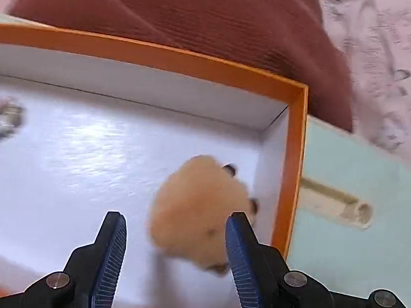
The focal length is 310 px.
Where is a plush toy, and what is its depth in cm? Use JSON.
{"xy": [201, 208], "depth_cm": 14.9}
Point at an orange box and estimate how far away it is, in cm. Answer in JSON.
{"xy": [85, 43], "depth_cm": 14.5}
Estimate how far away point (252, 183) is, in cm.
18.3
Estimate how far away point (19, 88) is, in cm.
19.8
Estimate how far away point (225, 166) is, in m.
0.186
